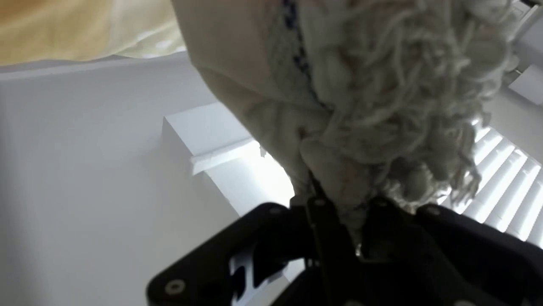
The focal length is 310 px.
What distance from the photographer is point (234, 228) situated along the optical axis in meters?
0.11

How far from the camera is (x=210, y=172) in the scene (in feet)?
2.24

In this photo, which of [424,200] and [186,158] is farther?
[186,158]

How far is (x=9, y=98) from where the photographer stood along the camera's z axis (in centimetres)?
65.2

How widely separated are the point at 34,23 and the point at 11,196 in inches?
18.58

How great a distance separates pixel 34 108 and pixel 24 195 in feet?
0.69

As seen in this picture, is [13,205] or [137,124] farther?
[137,124]

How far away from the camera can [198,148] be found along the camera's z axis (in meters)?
0.68

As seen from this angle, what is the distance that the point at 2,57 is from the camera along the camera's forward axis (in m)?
0.22

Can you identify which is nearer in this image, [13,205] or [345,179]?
[345,179]

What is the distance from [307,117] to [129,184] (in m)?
0.59

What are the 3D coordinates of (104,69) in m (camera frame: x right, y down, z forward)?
(-0.426, -0.213, 0.786)

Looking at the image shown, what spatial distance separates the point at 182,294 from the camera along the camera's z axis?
0.08 meters

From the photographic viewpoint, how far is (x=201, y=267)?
0.09 meters

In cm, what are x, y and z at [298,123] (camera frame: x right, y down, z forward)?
(1.1, -1.3, 13.2)

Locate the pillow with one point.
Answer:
(381, 84)

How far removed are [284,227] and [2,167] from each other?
0.67 m

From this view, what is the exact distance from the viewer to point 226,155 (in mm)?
702
